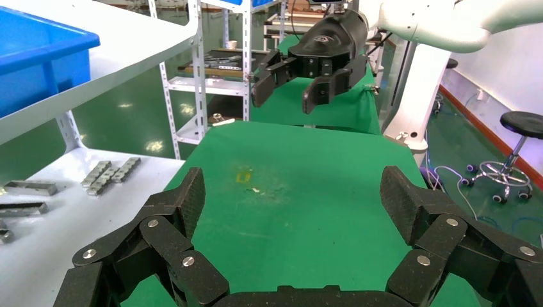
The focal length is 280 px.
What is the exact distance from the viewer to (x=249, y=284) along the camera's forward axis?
0.427 m

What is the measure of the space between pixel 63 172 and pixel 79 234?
27.8 centimetres

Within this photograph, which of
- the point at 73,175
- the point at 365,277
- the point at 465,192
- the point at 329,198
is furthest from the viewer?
the point at 465,192

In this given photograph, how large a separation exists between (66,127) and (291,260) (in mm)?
797

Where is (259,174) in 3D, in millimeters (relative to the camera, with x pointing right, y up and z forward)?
(-31, -42, 670)

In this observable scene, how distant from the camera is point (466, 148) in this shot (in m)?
2.608

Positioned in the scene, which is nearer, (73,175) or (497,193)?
(73,175)

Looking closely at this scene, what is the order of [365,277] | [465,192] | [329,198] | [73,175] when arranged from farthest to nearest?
[465,192]
[73,175]
[329,198]
[365,277]

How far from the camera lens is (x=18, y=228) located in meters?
0.616

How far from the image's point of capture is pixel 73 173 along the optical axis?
0.786m

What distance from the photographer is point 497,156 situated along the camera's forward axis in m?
2.517

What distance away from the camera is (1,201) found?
66.4 cm

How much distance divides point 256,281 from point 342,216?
0.229m

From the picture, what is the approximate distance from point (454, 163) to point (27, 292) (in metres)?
2.769

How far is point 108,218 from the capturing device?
0.656m

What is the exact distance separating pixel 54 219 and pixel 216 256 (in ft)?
1.483

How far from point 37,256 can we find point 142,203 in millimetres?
223

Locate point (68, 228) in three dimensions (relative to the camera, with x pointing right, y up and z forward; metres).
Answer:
(-0.460, -0.162, 0.624)

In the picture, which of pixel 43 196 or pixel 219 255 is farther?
pixel 43 196

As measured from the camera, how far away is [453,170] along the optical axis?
89.84 inches

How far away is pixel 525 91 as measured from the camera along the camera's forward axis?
2.412 metres

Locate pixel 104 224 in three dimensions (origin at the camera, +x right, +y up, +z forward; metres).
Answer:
(-0.390, -0.156, 0.641)

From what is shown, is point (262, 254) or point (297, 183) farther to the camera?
point (297, 183)
